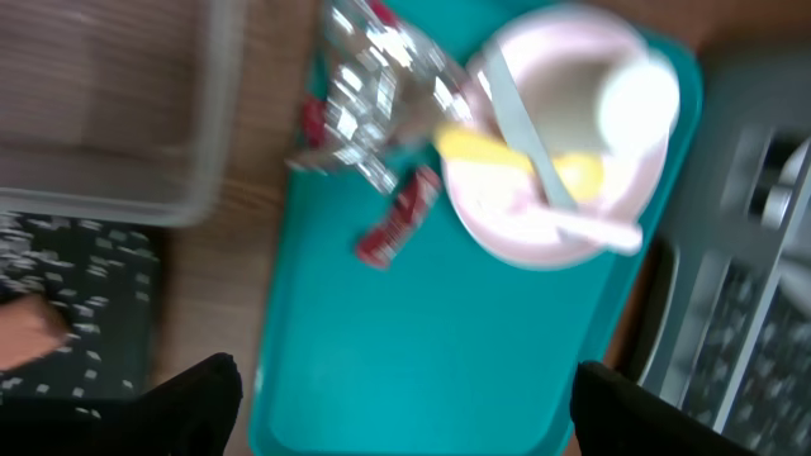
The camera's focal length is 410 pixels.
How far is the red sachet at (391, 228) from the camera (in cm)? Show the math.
True span: about 8.5 cm
Edge pixels: (366, 264), (433, 172)
Span in the image = sqrt((433 - 366)^2 + (264 - 172)^2) = 114 px
Depth = focal length * true span / span in the image = 410 * 8.5 / 114 = 30.6 cm
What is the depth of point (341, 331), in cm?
33.4
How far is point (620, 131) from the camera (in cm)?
23.8
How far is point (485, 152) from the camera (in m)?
0.289
